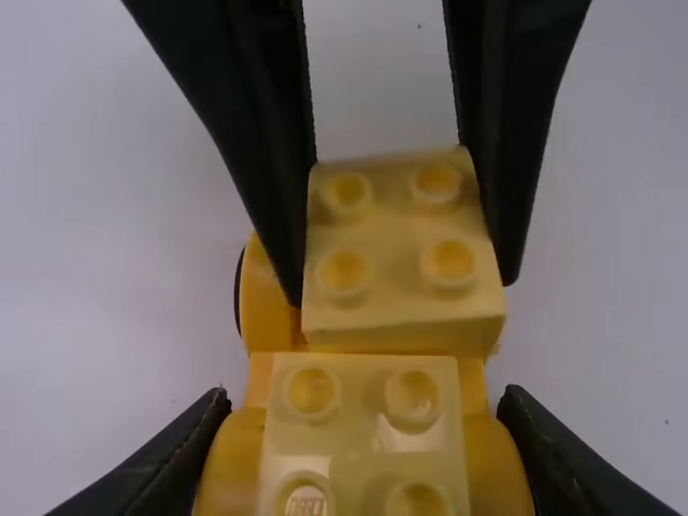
Q1. How far back from the lens is the yellow block at pixel x=399, y=229? Tell me briefly.
A1. The camera is separated from the yellow block at pixel x=399, y=229 by 7.4 cm.

Q2. How far back from the lens is the point at x=361, y=291? Tell me briefly.
A2. The camera is separated from the point at x=361, y=291 by 6.8 cm.

Q3. How far back from the lens is the point at x=190, y=184? Tell me briefly.
A3. The camera is separated from the point at x=190, y=184 by 15.3 cm.

Q4. How far back from the lens is the point at x=30, y=165? Tell me briefly.
A4. The camera is separated from the point at x=30, y=165 by 16.7 cm.

Q5. How far back from the lens is the point at x=567, y=243? Tell me briefly.
A5. The camera is separated from the point at x=567, y=243 by 12.7 cm.

